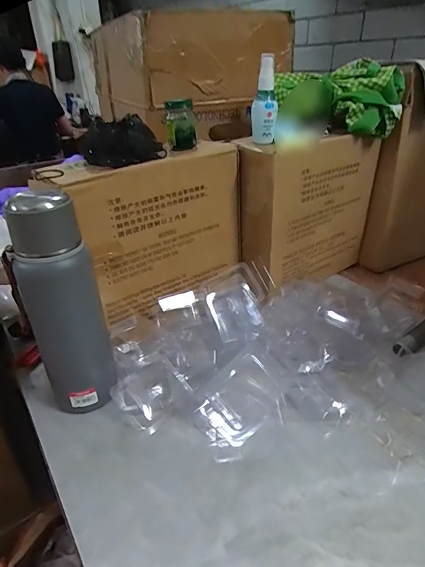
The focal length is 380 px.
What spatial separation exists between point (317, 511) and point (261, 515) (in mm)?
57

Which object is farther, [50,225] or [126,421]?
[126,421]

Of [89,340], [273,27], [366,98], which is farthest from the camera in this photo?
[273,27]

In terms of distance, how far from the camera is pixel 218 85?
2.487 feet

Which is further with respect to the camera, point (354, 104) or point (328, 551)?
point (354, 104)

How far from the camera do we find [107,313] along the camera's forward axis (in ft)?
1.825

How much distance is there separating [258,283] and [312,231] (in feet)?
0.437

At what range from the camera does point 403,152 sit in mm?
692

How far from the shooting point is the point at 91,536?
360 millimetres

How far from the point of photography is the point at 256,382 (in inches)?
19.76

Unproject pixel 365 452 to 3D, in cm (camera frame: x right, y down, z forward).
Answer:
(17.4, 19.2, 43.6)

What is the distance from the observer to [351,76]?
0.642 meters

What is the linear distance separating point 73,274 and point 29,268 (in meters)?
0.043

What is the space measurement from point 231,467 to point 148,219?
33.5 cm

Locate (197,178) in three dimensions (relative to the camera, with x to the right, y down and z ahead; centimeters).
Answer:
(-2.2, -15.4, 56.0)

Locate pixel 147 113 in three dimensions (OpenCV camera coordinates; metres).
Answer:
(-0.125, -0.329, 0.739)

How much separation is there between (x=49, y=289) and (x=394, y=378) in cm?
45.5

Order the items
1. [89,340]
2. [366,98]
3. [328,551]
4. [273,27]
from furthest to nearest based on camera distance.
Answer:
[273,27] → [366,98] → [89,340] → [328,551]

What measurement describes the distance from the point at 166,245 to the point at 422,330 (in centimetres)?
41.6

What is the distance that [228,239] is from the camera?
646 millimetres

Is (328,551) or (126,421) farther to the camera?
(126,421)

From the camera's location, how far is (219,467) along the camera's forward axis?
427mm

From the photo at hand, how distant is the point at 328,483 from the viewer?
407 mm
